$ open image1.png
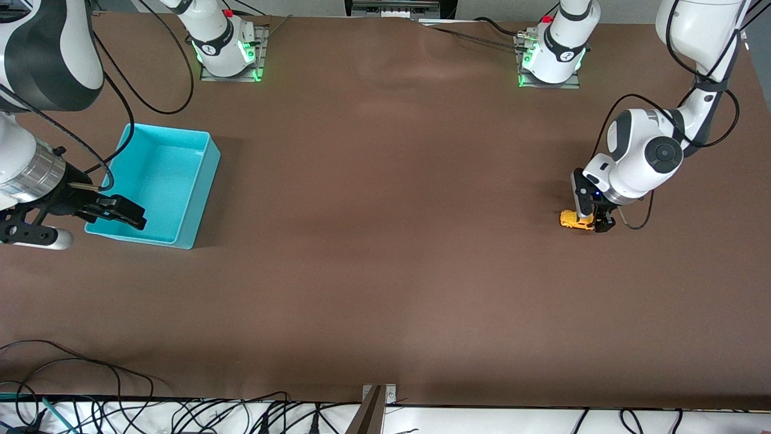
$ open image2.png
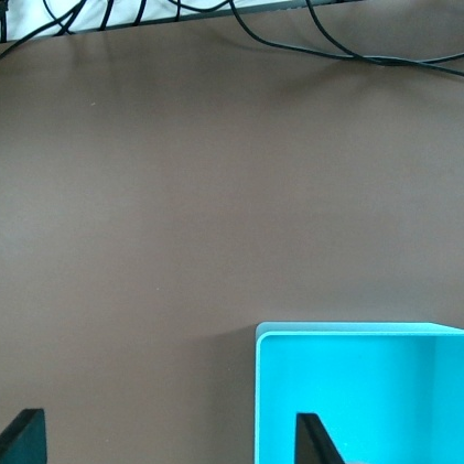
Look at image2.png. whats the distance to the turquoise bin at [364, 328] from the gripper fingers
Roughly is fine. 35 cm
